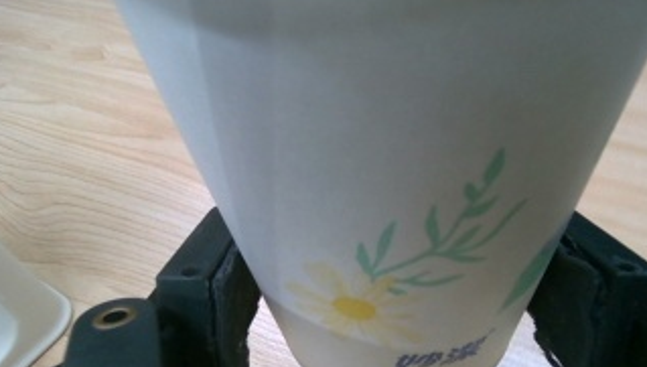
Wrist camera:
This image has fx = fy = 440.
Could you figure out which of the surface at <15, 116> and the surface at <392, 215> is farther away?
surface at <15, 116>
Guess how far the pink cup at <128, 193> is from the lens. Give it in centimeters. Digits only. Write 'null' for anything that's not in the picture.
null
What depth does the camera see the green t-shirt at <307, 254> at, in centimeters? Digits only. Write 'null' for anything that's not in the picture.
null
At which pixel can you see a paper cup, and how far away, in centimeters? Write 'null' for anything that's not in the picture.
<376, 183>, 4.6 cm
